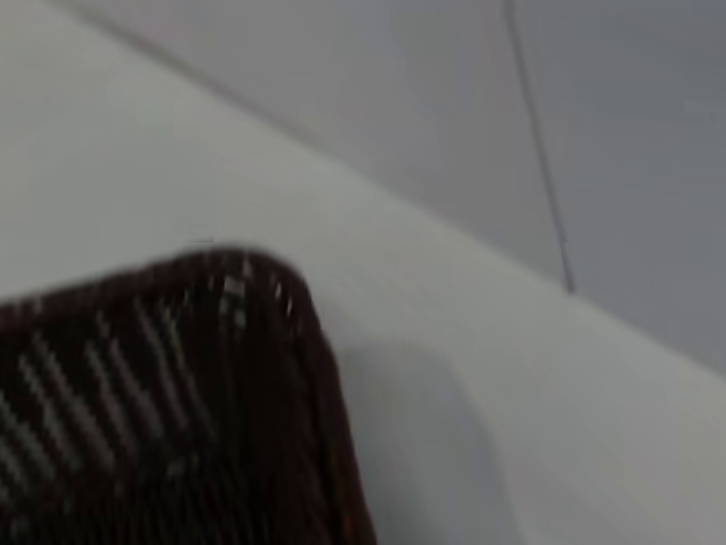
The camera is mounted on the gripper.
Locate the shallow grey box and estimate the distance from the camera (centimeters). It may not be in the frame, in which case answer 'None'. None
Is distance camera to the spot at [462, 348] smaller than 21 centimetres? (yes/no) no
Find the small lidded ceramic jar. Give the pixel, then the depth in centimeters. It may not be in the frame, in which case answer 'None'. None
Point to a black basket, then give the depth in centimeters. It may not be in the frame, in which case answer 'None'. [114, 487], 45.8 centimetres
